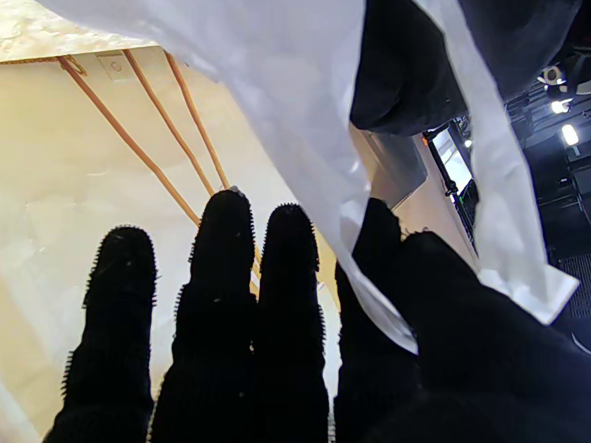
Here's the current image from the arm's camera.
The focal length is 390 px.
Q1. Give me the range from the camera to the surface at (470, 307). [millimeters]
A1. 67 millimeters

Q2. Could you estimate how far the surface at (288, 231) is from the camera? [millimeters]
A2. 112 millimeters

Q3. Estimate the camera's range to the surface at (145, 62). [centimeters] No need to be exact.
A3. 56 centimeters

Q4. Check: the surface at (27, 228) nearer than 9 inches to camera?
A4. Nope

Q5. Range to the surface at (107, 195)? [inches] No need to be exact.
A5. 17 inches

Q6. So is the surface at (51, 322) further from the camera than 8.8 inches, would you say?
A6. Yep

